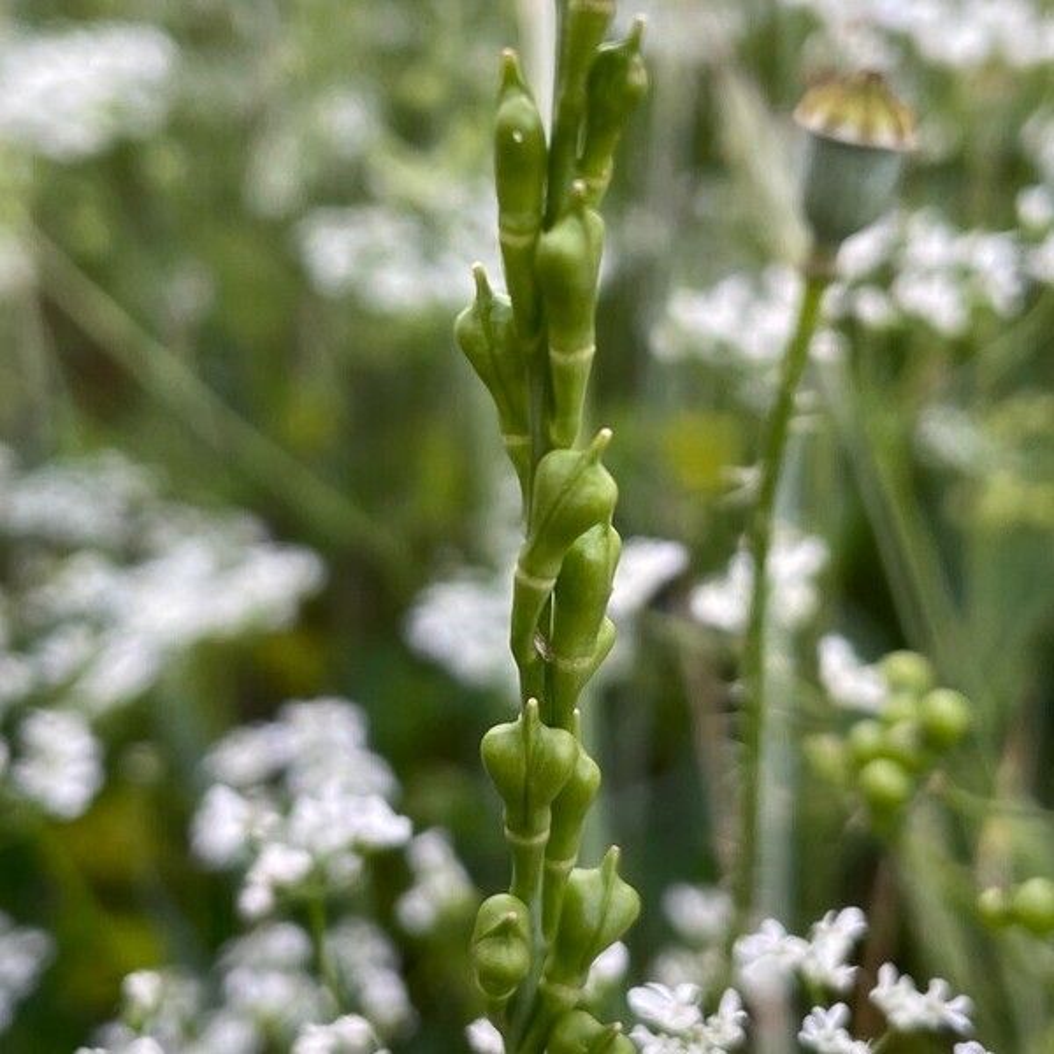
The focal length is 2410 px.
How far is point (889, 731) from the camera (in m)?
0.157
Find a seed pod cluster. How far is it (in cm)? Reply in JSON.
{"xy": [895, 738], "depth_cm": 15.6}
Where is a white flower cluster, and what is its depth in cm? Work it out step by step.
Pixel: (241, 1007)
Edge pixels: (79, 1053), (403, 993)
Span in pixels = sqrt((403 - 79)^2 + (1053 - 993)^2) = 330 px
True span ≈ 2.3 cm
Distance from the camera = focal length * true span / span in pixels = 2410 * 2.3 / 330 = 16.8 cm
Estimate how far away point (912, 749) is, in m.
0.157
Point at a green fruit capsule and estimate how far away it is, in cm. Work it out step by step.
Pixel: (519, 187)
Edge pixels: (515, 53), (526, 334)
Span in pixels = sqrt((526 - 515)^2 + (334 - 53)^2) = 281 px
True span ≈ 1.3 cm
Distance from the camera = focal length * true span / span in pixels = 2410 * 1.3 / 281 = 11.1 cm
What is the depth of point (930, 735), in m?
0.157
